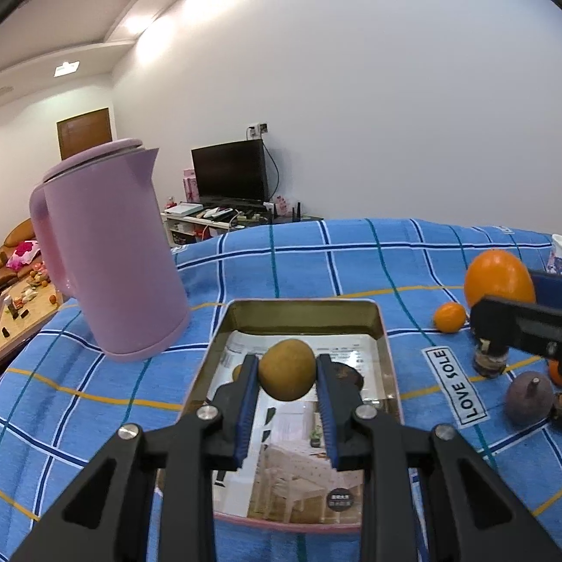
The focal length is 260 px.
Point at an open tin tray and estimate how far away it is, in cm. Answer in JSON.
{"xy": [302, 312], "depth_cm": 26.7}
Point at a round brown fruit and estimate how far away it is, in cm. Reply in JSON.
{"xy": [288, 375], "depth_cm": 10.4}
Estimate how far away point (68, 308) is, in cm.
31.4
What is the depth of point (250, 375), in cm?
10.2
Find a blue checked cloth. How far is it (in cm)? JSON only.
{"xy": [338, 260], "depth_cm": 36.3}
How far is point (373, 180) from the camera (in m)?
1.325
